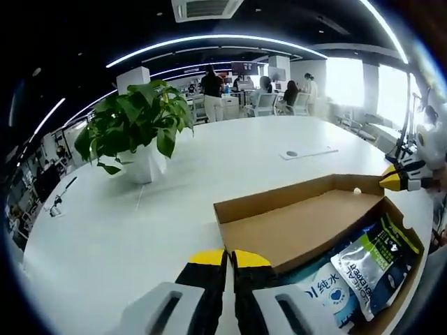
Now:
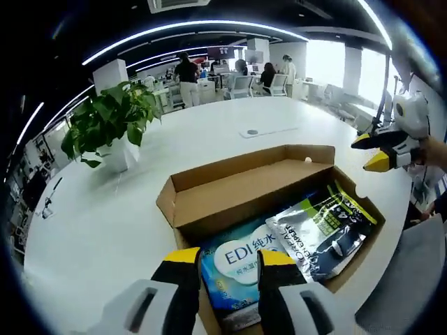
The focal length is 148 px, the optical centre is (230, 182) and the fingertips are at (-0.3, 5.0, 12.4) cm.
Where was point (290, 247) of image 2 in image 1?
[354, 286]
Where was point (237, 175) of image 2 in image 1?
[288, 207]
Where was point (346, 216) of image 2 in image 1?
[396, 249]
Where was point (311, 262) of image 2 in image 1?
[370, 298]
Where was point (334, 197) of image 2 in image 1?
[386, 230]
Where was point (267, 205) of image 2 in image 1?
[331, 243]
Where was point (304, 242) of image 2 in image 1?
[366, 279]
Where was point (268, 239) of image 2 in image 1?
[332, 279]
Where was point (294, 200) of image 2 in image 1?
[354, 236]
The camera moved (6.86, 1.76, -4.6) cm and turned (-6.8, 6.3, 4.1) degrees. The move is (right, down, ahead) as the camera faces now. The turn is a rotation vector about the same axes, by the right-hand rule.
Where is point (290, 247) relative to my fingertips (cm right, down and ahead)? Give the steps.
Match in image 1: (354, 286)
Lens distortion: too large to triangulate
Depth by eye ≈ 17.0 cm
Right of the camera ≈ 7.9 cm
Down from the camera ≈ 8.6 cm
Offset = (right, down, depth) - fingertips = (7.9, 8.6, 17.0) - (-0.3, 5.0, 12.4) = (8.2, 3.6, 4.6) cm
Between the fingers? no
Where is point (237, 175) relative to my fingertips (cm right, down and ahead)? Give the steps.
Match in image 1: (288, 207)
Lens distortion: too large to triangulate
Depth by eye ≈ 32.4 cm
Right of the camera = (x - centre x) · depth / focal length = (237 - 230) · 32.4 / 148 = 1.5 cm
Down from the camera = (y - centre y) · depth / focal length = (175 - 182) · 32.4 / 148 = -1.5 cm
Offset = (right, down, depth) - fingertips = (1.5, -1.5, 32.4) - (-0.3, 5.0, 12.4) = (1.8, -6.5, 20.0) cm
Between the fingers? no
